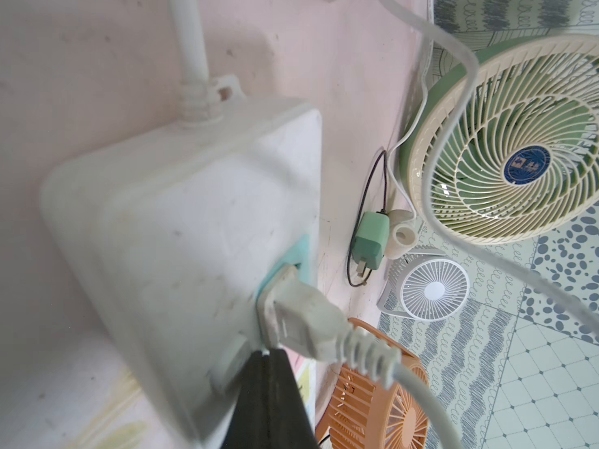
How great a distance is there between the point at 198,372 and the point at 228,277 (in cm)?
2.4

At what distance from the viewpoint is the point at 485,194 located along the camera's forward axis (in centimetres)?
36.3

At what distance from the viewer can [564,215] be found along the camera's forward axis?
1.259 feet

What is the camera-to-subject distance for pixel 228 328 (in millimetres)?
76

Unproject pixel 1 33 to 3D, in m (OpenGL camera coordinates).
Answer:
(-0.050, 0.030, -0.039)

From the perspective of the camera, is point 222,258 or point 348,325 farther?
point 348,325

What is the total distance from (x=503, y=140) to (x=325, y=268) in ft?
0.828

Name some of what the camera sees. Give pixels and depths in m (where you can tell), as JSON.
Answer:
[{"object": "strip", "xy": [179, 226]}, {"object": "white plug", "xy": [300, 311], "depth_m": 0.090}]

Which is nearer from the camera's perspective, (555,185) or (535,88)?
(535,88)

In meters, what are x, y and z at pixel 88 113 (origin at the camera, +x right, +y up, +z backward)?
(-0.045, 0.022, -0.052)

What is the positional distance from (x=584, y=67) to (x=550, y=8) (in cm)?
11.3

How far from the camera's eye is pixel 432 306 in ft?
1.854

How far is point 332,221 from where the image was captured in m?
0.224

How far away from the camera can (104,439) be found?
81mm

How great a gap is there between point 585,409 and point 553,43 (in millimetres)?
674

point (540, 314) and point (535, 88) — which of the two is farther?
point (540, 314)

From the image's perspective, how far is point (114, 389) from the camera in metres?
0.079

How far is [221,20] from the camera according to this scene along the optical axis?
2.90 inches
